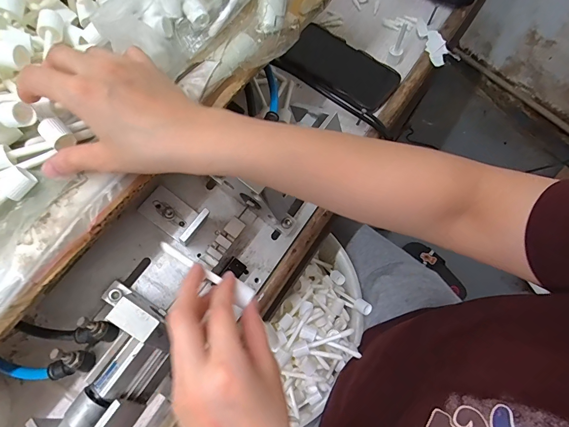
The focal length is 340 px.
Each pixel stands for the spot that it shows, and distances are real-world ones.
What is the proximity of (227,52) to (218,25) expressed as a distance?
0.042 meters

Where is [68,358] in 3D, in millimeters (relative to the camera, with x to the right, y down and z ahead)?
(-161, 108, 255)

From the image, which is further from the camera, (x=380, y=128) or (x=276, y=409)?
(x=380, y=128)

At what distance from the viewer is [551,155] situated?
1.329 metres

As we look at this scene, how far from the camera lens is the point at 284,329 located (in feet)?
1.511

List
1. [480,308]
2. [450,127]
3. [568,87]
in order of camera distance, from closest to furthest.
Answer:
[480,308]
[568,87]
[450,127]

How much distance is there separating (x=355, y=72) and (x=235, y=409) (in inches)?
17.82

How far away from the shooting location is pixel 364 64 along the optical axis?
0.497 meters

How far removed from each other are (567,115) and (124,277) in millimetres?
1556

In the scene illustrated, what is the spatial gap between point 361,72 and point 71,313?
46.3 centimetres

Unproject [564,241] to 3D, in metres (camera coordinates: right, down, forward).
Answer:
(0.166, 0.017, 0.203)

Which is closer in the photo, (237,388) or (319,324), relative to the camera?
(237,388)

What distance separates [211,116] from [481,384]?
9.74 inches

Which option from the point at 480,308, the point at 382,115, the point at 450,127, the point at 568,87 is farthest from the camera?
the point at 450,127

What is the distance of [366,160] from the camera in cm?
24.1

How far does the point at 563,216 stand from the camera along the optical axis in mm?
208

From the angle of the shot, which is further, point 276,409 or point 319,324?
point 319,324

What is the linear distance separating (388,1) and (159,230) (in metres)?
0.503

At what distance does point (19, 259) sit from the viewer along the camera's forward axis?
241 millimetres

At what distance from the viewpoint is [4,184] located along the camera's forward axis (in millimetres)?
253

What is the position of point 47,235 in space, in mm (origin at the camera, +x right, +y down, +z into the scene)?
(-173, 16, 249)

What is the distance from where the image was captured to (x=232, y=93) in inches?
12.34

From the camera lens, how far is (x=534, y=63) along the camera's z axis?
1.297m
